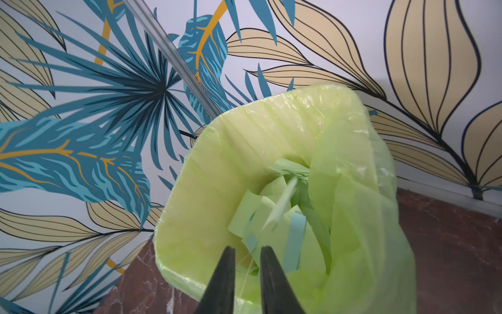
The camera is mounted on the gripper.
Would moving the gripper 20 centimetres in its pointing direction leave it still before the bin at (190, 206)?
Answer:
no
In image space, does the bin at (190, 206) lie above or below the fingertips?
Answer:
above
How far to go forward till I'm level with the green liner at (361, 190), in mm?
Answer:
31 millimetres
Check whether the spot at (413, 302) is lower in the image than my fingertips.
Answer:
yes
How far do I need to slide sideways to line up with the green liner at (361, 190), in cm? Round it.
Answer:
right by 7 centimetres
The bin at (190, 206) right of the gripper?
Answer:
no
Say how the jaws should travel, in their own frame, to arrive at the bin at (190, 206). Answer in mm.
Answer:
left by 73 millimetres / down by 69 millimetres / forward by 110 millimetres
